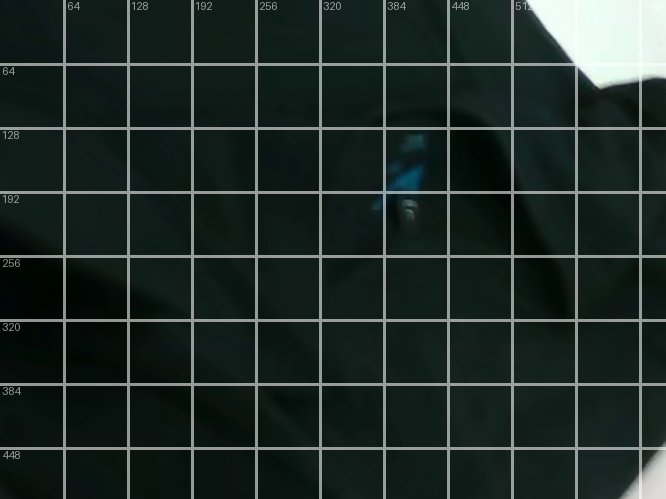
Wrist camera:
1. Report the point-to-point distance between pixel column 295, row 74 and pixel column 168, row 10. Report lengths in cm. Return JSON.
{"result_cm": 5.6}
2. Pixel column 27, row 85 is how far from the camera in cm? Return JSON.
{"result_cm": 26.5}
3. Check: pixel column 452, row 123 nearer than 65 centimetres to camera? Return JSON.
{"result": true}
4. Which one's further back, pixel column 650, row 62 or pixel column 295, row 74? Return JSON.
{"result": "pixel column 650, row 62"}
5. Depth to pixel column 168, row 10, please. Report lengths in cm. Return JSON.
{"result_cm": 32.1}
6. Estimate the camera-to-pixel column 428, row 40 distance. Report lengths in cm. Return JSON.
{"result_cm": 45.7}
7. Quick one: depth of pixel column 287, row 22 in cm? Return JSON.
{"result_cm": 37.2}
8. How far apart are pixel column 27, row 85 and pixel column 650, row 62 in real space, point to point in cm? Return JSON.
{"result_cm": 55.8}
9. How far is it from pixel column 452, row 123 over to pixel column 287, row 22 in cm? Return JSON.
{"result_cm": 9.1}
